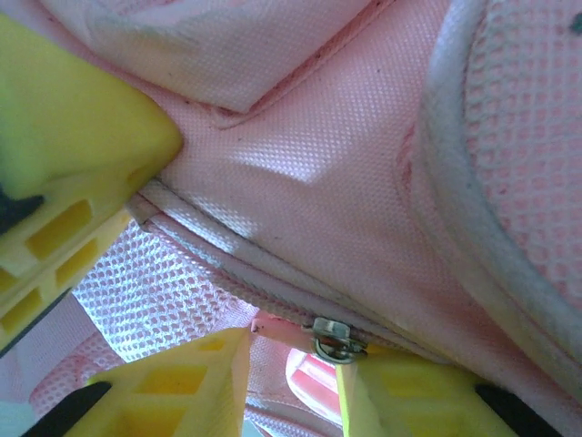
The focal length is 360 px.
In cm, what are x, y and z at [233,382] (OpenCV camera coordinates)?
(-1.2, 3.4, 7.3)

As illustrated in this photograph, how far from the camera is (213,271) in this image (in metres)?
0.08

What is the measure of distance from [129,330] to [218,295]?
0.03 m

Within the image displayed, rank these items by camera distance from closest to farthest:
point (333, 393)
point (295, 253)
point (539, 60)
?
point (539, 60)
point (295, 253)
point (333, 393)

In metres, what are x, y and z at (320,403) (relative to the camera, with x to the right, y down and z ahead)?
(0.009, 0.051, 0.098)

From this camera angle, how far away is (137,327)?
0.337 ft

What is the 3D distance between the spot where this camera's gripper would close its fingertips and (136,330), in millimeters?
46

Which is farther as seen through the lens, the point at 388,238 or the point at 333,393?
the point at 333,393

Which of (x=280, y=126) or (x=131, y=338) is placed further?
(x=131, y=338)

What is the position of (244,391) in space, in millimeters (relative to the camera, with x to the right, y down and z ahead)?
(-11, 43, 88)

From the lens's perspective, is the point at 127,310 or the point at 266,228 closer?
the point at 266,228

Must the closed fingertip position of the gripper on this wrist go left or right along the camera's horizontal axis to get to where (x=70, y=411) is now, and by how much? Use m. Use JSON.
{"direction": "left", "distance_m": 0.036}

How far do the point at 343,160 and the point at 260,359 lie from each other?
6.1cm

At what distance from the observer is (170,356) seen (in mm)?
75

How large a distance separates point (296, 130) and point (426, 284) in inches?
1.62

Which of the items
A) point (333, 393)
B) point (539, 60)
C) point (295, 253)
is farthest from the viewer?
point (333, 393)

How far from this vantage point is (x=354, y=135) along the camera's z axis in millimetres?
72

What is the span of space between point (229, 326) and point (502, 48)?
8.7 cm

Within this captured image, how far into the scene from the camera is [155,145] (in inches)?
2.61

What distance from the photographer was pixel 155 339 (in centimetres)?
10.1

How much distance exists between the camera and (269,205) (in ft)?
0.25

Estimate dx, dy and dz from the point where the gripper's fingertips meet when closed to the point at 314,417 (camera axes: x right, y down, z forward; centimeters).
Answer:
(0.6, 2.5, 1.1)

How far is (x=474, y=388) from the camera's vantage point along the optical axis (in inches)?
2.47

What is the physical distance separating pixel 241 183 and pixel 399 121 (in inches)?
1.35

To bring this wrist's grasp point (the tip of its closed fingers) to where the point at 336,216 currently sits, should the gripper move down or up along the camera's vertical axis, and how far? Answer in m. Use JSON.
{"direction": "up", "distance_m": 0.034}

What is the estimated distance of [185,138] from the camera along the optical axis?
7.8 cm

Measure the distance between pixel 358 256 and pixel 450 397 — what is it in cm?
2.9
